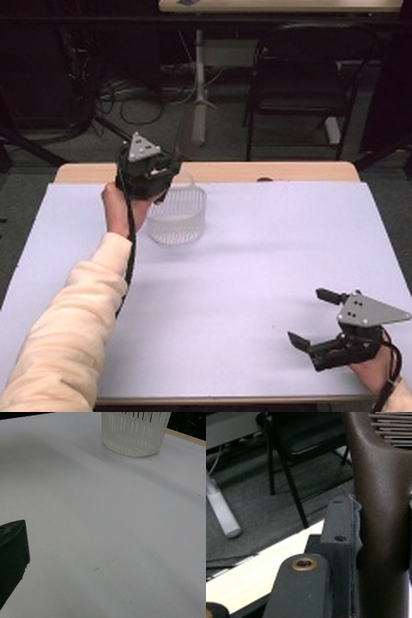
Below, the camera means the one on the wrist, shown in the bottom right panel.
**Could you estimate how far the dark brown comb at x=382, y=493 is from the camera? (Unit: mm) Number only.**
95

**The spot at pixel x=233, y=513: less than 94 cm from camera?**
No.

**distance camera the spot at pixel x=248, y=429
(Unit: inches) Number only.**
60.5

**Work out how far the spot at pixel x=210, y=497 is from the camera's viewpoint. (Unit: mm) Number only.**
1582

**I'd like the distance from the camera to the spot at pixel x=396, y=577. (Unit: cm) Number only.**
9.7

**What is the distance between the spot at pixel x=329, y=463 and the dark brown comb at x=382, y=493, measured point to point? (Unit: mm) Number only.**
1603

